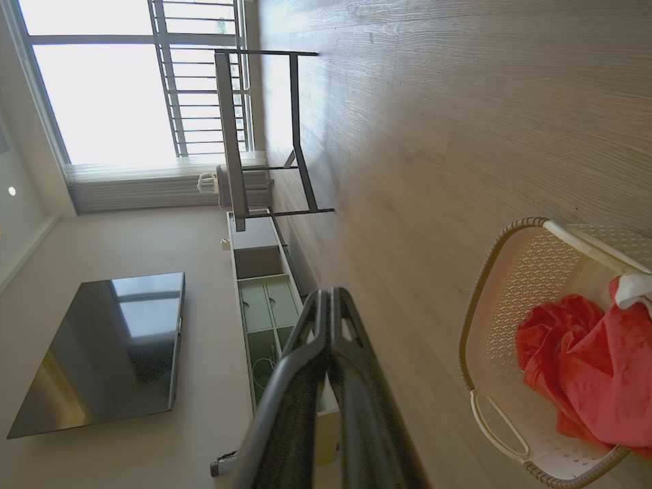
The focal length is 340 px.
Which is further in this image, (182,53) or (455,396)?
(182,53)

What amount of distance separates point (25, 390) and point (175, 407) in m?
0.876

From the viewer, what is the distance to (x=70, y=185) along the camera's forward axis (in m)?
3.495

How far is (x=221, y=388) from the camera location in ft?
6.178

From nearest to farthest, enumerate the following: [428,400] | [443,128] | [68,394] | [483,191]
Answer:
[483,191]
[443,128]
[428,400]
[68,394]

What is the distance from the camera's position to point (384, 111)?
117.2cm

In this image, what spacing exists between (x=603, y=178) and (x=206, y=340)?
2192 mm

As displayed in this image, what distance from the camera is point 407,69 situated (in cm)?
100.8

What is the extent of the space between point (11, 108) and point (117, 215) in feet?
4.265

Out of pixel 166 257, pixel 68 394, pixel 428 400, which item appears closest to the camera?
pixel 428 400

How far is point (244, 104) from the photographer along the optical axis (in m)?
3.744

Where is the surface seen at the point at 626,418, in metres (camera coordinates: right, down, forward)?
(0.282, 0.164, 0.306)

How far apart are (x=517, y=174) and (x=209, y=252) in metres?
2.807

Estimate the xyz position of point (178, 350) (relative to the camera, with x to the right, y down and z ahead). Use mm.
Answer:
(-878, 632, 2003)

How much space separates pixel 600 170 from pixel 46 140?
4.198m

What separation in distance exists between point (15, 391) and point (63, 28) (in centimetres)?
322.0

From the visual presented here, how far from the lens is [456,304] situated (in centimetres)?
83.6

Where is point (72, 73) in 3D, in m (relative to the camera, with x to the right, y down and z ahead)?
(-2.514, -1.700, 3.251)

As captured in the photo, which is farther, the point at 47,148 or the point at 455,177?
the point at 47,148

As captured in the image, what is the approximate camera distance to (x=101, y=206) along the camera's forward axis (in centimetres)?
367.8

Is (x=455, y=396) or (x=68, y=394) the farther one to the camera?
(x=68, y=394)

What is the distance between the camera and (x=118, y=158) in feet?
12.273

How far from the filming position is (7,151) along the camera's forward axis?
300.8cm
